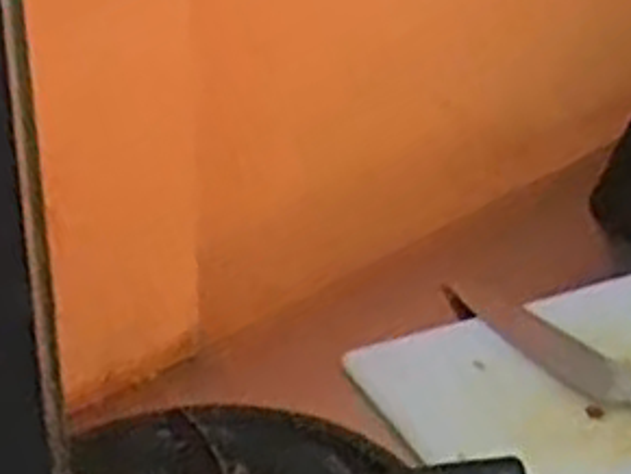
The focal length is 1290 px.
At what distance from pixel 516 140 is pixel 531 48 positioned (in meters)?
0.091

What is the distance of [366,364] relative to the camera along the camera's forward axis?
0.983 metres

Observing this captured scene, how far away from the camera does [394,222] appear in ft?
4.174

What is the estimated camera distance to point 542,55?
1.248 metres

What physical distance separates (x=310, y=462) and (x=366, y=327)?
442 millimetres

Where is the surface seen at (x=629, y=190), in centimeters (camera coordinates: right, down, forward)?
(32.5, -4.9, 131.3)

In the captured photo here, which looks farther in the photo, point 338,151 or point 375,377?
point 338,151

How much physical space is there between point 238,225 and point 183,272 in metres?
0.303

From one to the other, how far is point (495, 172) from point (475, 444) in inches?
15.19

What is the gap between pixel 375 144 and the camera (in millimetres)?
1255

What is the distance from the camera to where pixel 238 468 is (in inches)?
33.36

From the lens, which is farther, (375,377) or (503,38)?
(503,38)

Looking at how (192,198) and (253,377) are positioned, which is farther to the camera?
(253,377)

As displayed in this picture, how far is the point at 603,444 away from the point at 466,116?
16.65 inches

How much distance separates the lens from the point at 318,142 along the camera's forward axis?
1.253m

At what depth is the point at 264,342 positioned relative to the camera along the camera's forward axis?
127.9 cm

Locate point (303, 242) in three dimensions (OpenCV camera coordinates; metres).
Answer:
(-0.011, 0.005, 1.276)

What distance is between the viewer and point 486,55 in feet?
4.046

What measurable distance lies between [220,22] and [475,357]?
42.1cm

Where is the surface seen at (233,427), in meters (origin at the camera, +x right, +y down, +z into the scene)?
(-0.054, 0.128, 0.879)

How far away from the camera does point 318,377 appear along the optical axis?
1.278 metres
